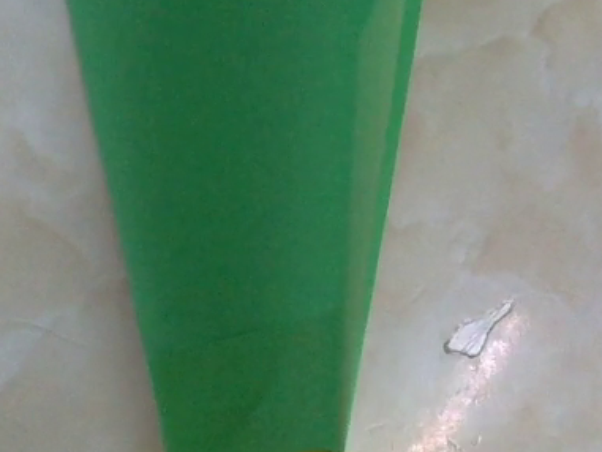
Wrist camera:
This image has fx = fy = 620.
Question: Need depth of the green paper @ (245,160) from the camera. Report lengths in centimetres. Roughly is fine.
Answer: 12

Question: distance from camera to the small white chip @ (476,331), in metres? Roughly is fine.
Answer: 0.12

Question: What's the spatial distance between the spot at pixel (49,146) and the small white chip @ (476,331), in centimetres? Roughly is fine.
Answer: 9

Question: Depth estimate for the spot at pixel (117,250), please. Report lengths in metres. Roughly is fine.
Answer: 0.11

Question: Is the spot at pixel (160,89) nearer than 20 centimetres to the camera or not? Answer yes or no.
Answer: yes

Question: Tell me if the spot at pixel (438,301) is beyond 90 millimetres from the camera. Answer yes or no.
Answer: yes

